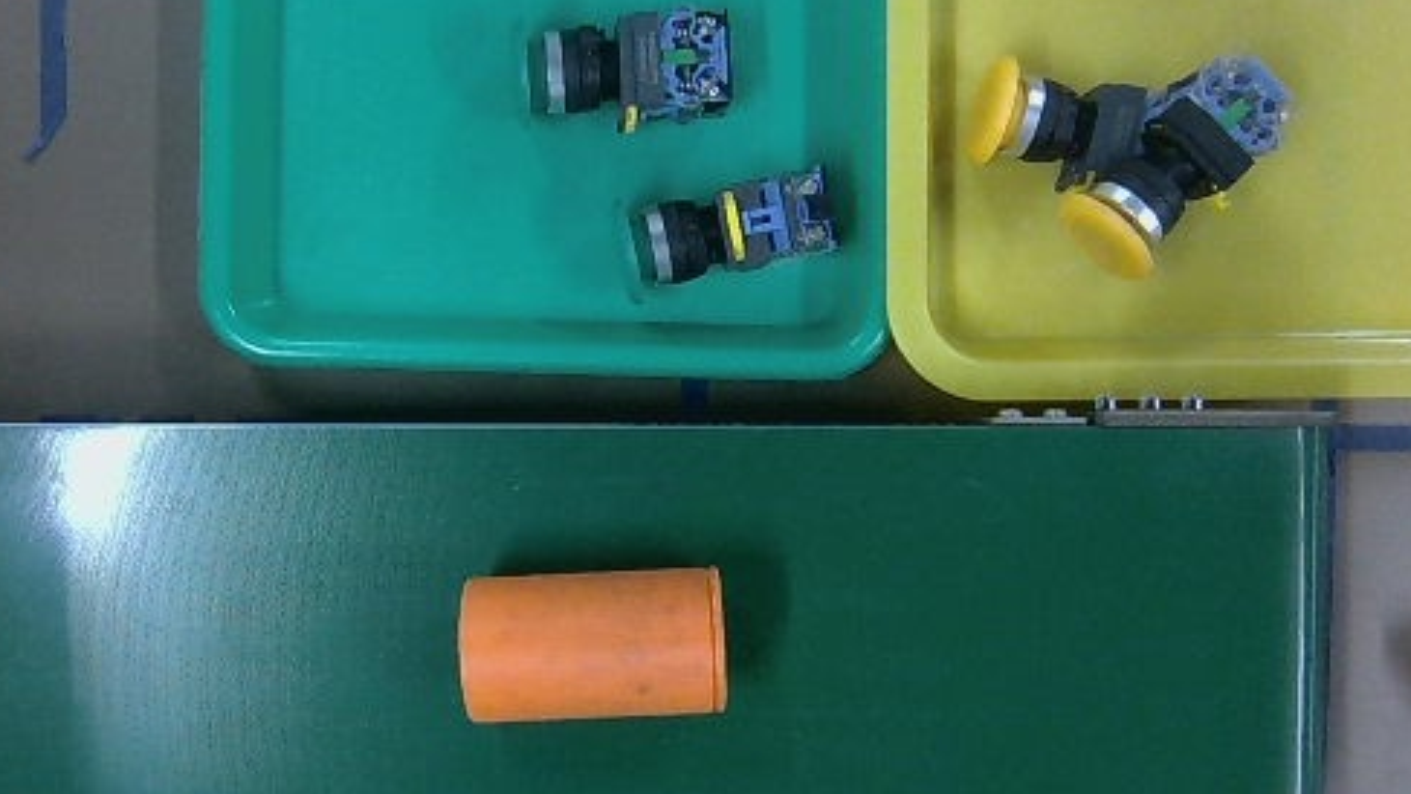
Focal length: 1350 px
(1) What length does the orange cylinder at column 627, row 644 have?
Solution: 3.2 inches.
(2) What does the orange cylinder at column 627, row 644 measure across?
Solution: 1.7 inches.
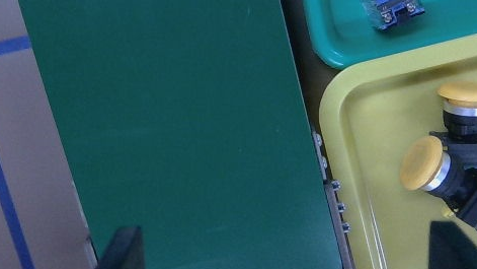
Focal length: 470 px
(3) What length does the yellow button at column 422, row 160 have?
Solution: 1.5 inches.
